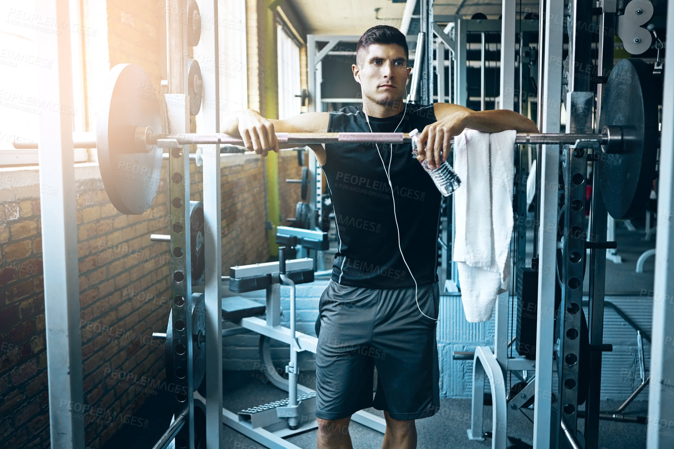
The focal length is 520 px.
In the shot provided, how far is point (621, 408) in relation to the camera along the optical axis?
2453mm

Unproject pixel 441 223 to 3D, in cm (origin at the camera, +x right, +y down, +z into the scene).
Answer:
(137, -2, 683)

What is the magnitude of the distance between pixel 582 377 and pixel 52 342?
1.50 metres

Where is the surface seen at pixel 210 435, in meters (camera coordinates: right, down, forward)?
(-0.43, 0.71, 1.76)

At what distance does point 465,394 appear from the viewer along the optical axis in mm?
2795

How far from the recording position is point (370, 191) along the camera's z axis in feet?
5.20

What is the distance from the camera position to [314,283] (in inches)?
127

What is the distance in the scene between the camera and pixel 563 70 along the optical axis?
7.86 ft

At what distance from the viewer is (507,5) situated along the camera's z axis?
2070 millimetres

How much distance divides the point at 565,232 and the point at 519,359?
3.05 feet

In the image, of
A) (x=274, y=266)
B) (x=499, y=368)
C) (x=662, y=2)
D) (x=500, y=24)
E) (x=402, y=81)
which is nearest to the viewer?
(x=402, y=81)

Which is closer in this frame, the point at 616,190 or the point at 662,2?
the point at 616,190

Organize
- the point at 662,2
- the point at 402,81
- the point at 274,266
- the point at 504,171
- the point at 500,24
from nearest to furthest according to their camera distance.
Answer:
the point at 504,171
the point at 402,81
the point at 274,266
the point at 500,24
the point at 662,2

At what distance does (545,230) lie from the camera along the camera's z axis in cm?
148

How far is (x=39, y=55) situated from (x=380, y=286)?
3.41 feet

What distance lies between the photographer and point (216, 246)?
170 centimetres

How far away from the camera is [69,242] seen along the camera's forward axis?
104 cm

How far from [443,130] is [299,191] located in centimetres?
714

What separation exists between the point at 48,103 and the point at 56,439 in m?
0.66

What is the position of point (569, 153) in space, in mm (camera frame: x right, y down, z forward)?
(659, -200, 1479)

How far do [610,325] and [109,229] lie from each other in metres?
2.47

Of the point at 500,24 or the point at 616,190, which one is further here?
the point at 500,24

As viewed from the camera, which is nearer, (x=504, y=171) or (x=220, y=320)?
(x=504, y=171)
